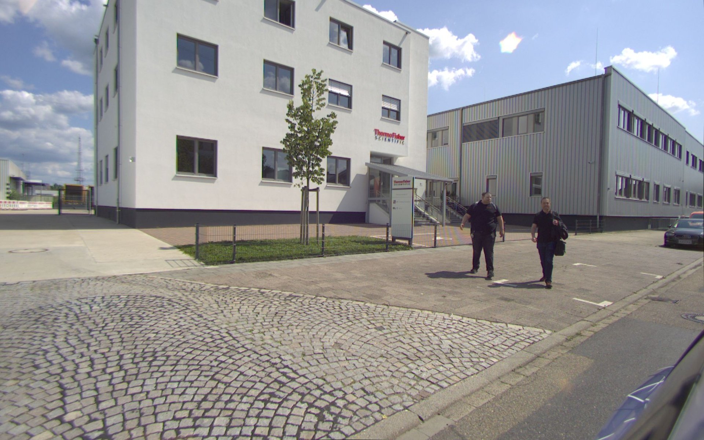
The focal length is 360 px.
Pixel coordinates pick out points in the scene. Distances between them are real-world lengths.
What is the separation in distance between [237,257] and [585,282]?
780cm

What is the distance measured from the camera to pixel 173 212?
16618 millimetres

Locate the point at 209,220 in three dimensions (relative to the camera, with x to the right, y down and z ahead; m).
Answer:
(-6.68, 0.19, 17.62)

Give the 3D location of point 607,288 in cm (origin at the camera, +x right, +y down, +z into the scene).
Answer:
(528, 143, 740)

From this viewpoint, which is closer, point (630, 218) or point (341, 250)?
point (341, 250)

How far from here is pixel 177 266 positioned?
7921 mm

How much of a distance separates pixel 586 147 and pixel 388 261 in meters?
23.4

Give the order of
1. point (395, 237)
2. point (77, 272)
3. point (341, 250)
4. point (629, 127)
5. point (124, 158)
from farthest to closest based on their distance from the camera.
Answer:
point (629, 127)
point (124, 158)
point (395, 237)
point (341, 250)
point (77, 272)

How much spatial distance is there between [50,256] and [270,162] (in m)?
14.0

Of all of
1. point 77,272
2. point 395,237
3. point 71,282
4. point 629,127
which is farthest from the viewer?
point 629,127

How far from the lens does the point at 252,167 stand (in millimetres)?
18942

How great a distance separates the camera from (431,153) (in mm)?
36277

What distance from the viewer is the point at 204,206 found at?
1748 cm

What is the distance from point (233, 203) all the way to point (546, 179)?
2309 centimetres

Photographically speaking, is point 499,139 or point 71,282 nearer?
point 71,282

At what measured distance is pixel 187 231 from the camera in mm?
15147

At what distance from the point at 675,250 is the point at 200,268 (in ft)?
59.6

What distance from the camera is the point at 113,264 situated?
25.7 ft

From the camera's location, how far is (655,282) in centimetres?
833

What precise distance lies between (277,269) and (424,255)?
4.71m

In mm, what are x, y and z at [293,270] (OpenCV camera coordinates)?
(-1156, 1133, 7816)

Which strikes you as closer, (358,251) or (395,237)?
(358,251)

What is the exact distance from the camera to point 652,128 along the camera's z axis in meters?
31.7
